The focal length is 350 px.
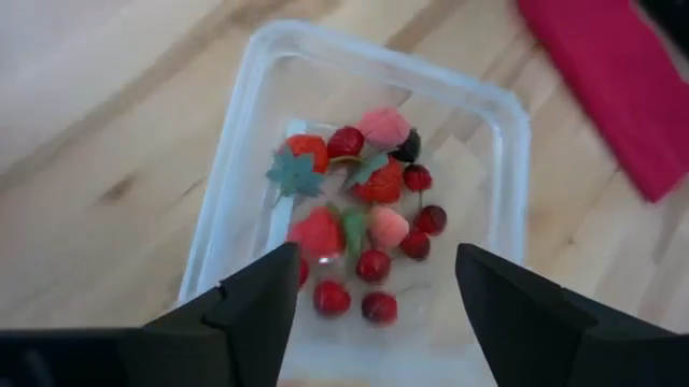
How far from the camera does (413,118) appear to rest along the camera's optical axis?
297 mm

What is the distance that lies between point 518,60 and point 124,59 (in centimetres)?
34.4

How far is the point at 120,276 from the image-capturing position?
0.726 ft

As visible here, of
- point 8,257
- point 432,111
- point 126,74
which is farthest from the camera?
point 432,111

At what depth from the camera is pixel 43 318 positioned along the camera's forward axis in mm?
204

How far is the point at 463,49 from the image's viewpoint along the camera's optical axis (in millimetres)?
322

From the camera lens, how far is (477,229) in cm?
29.8

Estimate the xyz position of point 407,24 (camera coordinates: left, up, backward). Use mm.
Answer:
(-53, 154, -309)

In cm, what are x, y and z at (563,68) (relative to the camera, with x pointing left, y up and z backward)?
(-21.7, 12.9, -34.6)

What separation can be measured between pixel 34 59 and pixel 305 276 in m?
0.232

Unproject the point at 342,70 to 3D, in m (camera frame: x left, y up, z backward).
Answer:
(0.004, 0.104, -0.285)

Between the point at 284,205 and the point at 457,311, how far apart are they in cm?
16.3

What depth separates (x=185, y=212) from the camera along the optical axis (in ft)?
0.798

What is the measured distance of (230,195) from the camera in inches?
8.73

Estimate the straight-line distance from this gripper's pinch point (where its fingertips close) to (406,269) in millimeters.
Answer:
171

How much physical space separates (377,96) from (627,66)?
0.281m

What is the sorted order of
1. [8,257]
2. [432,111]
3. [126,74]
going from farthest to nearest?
[432,111] → [126,74] → [8,257]

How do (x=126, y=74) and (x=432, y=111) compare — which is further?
(x=432, y=111)

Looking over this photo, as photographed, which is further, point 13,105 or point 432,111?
point 432,111

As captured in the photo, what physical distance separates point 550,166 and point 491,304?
29.7 centimetres

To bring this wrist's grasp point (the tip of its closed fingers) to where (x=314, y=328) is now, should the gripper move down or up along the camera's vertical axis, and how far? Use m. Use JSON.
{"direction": "down", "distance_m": 0.072}

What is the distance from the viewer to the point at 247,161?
0.241 meters

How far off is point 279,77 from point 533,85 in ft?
0.815

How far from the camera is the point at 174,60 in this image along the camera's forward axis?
0.263 meters

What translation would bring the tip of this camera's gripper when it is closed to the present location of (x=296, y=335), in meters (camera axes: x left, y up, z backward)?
(0.044, -0.075, -0.125)

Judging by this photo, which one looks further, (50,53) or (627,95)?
(627,95)

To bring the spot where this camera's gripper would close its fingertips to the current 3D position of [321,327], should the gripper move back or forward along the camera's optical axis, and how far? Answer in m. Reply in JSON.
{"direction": "forward", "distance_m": 0.132}
